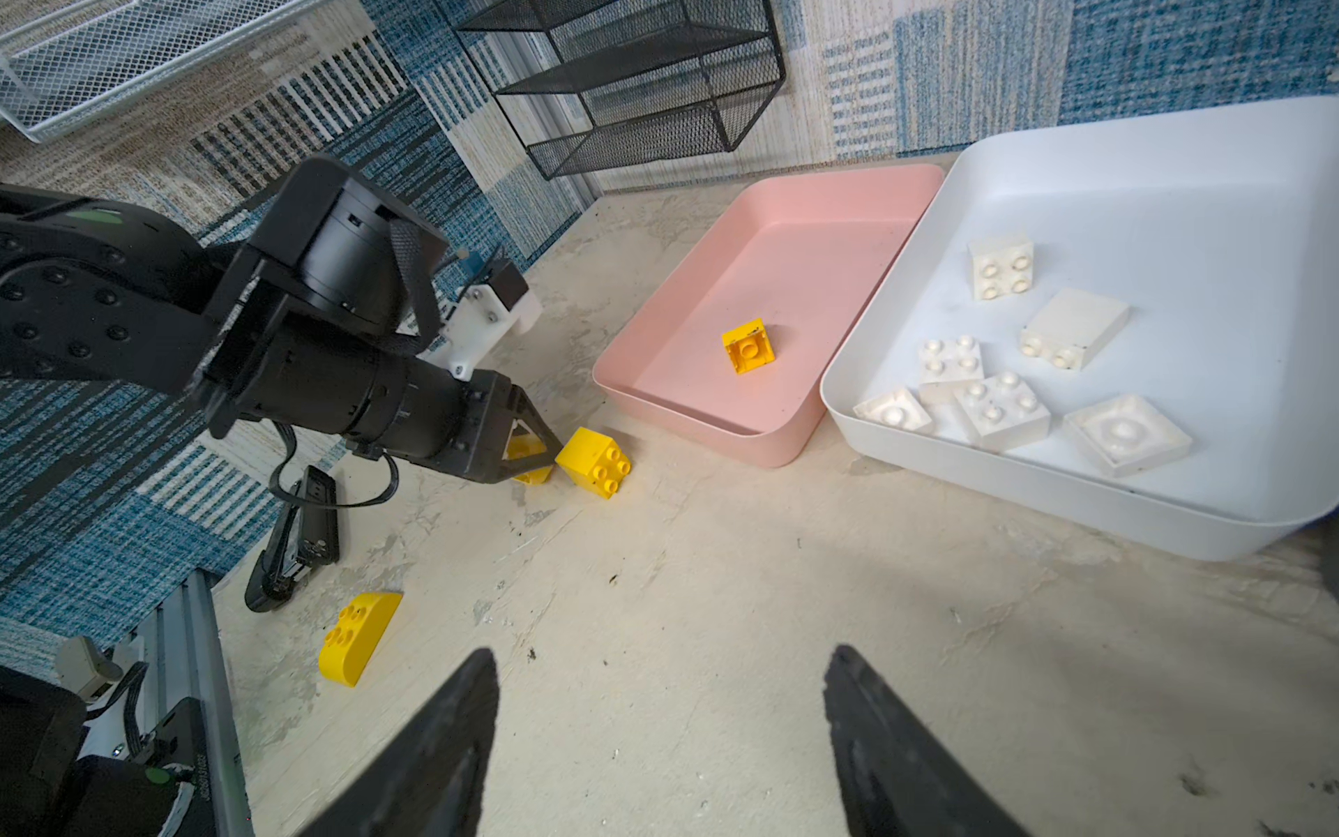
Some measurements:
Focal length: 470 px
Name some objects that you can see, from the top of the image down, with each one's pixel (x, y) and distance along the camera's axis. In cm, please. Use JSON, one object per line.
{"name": "pink plastic bin", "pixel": [804, 254], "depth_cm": 42.8}
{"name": "white toy brick", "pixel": [1002, 266], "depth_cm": 29.5}
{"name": "white toy brick", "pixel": [1070, 330], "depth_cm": 25.5}
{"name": "yellow toy brick", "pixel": [748, 347], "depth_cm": 35.7}
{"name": "white toy brick", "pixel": [948, 367], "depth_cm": 27.1}
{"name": "white toy brick", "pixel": [899, 409], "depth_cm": 27.7}
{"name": "white toy brick", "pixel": [1001, 413], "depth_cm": 23.8}
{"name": "white toy brick", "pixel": [1124, 435], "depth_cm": 22.1}
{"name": "yellow toy brick", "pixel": [520, 446], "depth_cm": 37.5}
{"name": "yellow toy brick", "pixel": [348, 648], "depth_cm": 33.9}

